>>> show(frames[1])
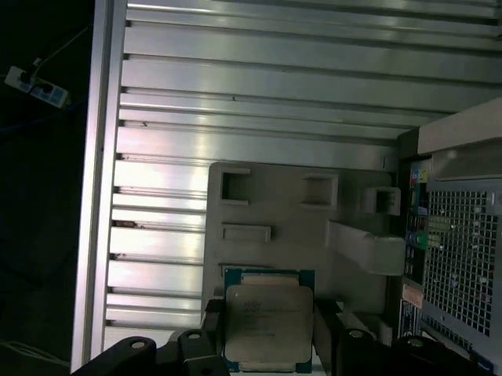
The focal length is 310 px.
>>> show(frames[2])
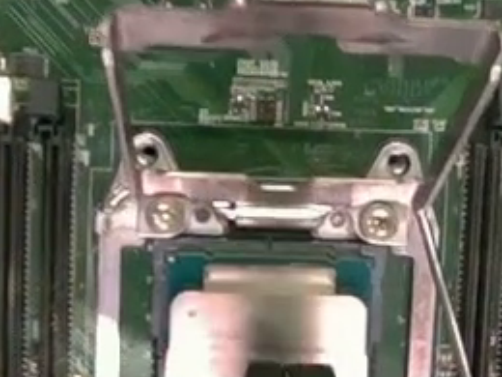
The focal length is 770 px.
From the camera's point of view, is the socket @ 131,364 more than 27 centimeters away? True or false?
false
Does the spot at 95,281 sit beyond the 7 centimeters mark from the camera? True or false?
true
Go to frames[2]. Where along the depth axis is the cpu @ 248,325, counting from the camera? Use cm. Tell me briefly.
Approximately 17.2 centimeters.
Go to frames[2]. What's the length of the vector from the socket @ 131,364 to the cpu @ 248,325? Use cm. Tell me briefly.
Roughly 2.8 centimeters in a straight line.
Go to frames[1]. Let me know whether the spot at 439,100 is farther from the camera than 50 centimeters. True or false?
false
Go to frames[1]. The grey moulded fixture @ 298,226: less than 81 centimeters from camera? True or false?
true
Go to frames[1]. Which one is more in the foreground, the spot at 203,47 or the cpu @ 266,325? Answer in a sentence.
The cpu @ 266,325 is closest.
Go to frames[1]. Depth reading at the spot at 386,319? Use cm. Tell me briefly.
36.0 centimeters from the camera.
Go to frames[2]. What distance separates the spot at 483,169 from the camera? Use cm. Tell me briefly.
17.4 centimeters from the camera.
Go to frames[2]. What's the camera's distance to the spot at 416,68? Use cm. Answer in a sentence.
I'd say 17.2 centimeters.
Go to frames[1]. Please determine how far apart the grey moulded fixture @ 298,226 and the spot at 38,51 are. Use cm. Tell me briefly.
Approximately 125.1 centimeters.
